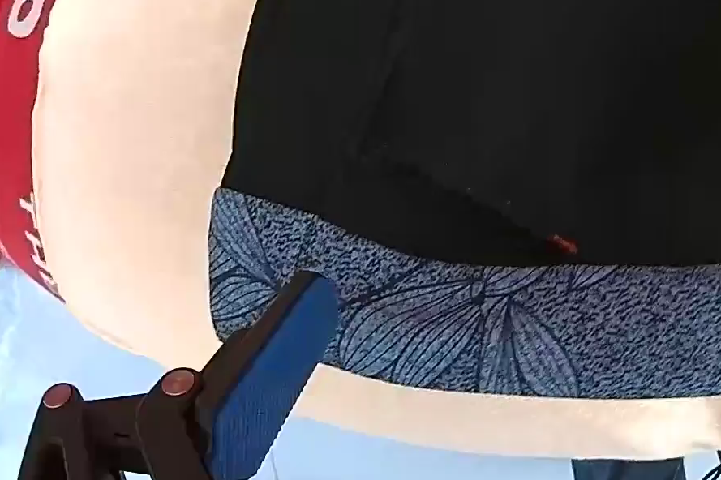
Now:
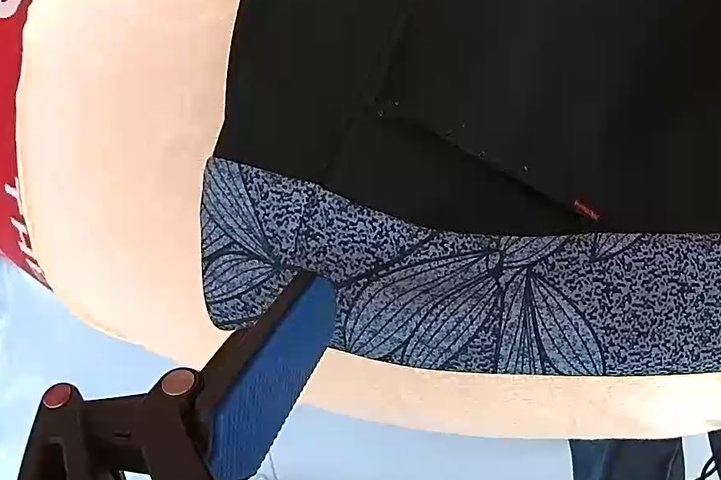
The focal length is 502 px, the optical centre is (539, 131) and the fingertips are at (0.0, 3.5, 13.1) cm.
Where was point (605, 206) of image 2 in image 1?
[581, 240]
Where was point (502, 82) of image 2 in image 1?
[485, 125]
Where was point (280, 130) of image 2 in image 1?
[280, 166]
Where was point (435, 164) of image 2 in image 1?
[423, 200]
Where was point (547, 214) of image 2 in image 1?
[527, 248]
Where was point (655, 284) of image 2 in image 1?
[628, 313]
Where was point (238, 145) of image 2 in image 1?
[241, 179]
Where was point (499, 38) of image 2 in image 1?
[483, 83]
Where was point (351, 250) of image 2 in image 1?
[346, 277]
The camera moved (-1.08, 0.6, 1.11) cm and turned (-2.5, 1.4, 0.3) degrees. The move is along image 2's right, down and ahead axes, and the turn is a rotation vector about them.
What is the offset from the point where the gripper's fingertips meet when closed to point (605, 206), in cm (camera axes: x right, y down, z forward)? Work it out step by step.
Same point in image 1: (581, 240)
Lens distortion: small
With the camera's turn undone = (581, 240) rotated by (2.5, -1.4, -0.3) degrees = (569, 217)
Parallax in x = 569 - 605 = -36 px
Pixels from centre = 569 - 539 = 30 px
Depth = (focal length * move right - pixels from centre * move ahead) / parallax = (502 * (-1.08) - 30 * 1.11) / (-36) = (-542.16 - 33.3) / (-36) = -575.46 / (-36) = 16.0 cm
Right of the camera = (x - centre x) * depth / focal length = (605 - 539) * 16.0 / 502 = 2.1 cm
Down from the camera = (y - centre y) * depth / focal length = (206 - 131) * 16.0 / 502 = 2.4 cm
From the fingertips = (right, down, depth) - fingertips = (2.1, 2.4, 16.0) - (0.0, 3.5, 13.1) = (2.1, -1.1, 2.9) cm
Would closing now pinch that exact spot? no
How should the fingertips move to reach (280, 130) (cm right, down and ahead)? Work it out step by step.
Same point in image 1: (280, 166)
Lens distortion: too large to triangulate
Depth ~ 15.2 cm
Right of the camera ~ -8.7 cm
Down from the camera ~ 0.0 cm
From the fingertips = (right, down, depth) - fingertips = (-8.7, 0.0, 15.2) - (0.0, 3.5, 13.1) = (-8.7, -3.5, 2.1) cm
Would closing now pinch that exact spot? no
